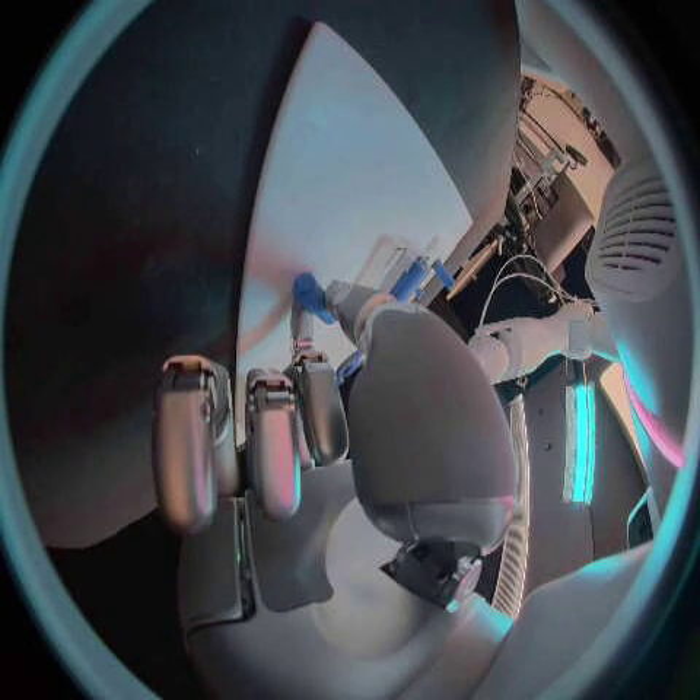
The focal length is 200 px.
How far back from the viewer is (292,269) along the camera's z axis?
112mm

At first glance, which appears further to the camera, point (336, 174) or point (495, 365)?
point (495, 365)

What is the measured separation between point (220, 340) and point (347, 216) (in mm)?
103

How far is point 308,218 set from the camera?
9.3 cm

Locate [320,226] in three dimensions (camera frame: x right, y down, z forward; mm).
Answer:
(-15, -55, 103)

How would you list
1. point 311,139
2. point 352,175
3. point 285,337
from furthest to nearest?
point 285,337
point 352,175
point 311,139

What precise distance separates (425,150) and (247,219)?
4.84 inches

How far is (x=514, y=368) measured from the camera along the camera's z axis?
0.332m

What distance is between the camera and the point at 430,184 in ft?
0.452

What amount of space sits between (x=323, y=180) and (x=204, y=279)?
69 mm

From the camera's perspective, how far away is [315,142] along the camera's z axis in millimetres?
65

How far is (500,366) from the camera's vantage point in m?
0.339

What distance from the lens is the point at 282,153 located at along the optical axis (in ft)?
0.200

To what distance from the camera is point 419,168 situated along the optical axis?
115mm

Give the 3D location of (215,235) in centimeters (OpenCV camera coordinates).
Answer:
(-5.6, -3.9, 6.8)

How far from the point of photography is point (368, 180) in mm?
99

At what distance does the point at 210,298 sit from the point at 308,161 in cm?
7.3

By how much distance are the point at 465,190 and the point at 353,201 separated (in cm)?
18.7

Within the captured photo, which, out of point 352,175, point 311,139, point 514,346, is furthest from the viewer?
point 514,346

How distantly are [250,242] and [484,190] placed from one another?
344 millimetres

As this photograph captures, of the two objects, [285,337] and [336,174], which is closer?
[336,174]

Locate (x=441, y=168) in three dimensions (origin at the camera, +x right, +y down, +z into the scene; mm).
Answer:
(81, -123, 129)

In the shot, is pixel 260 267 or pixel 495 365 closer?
pixel 260 267
